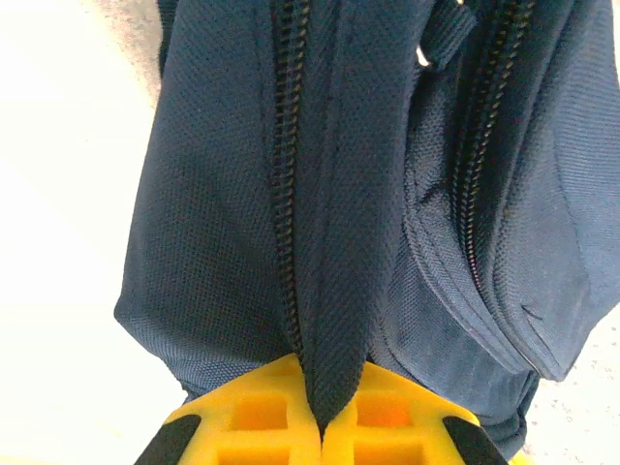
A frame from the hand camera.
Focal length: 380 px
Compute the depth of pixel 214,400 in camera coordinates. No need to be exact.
I'd say 7 cm.
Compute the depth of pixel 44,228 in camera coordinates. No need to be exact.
I'd say 16 cm.
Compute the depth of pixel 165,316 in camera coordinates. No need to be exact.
I'd say 9 cm.
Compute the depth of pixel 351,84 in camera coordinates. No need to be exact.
I'd say 6 cm.
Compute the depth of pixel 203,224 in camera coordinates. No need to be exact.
I'd say 8 cm.
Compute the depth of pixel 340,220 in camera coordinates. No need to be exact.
I'd say 7 cm.
